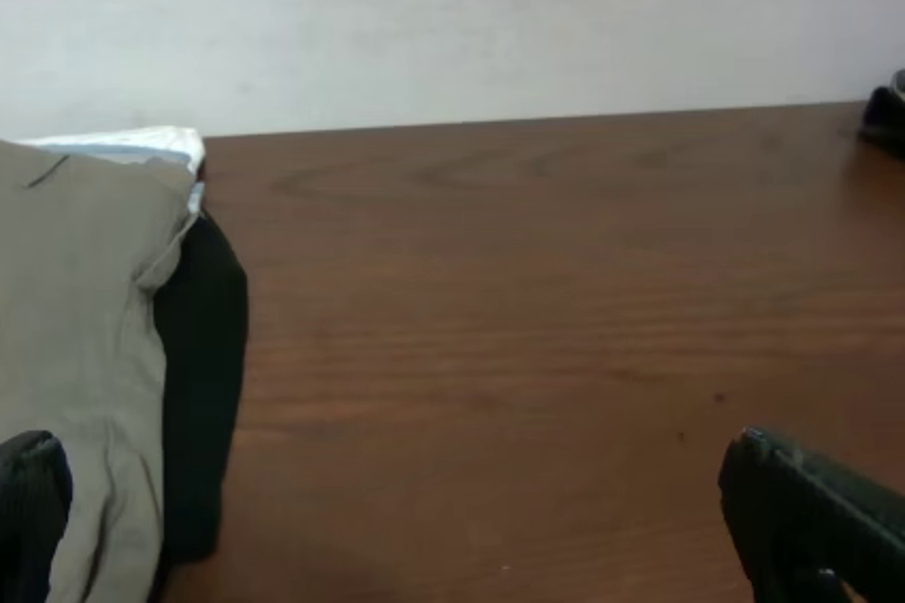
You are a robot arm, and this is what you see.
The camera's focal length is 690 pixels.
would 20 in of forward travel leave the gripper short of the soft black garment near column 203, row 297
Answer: No
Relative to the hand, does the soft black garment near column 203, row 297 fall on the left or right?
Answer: Left
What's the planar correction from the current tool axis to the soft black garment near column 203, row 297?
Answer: 4.2 in to the left; 5.2 in down
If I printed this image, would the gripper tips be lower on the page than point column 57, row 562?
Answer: No
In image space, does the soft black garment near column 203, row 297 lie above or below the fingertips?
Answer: Above
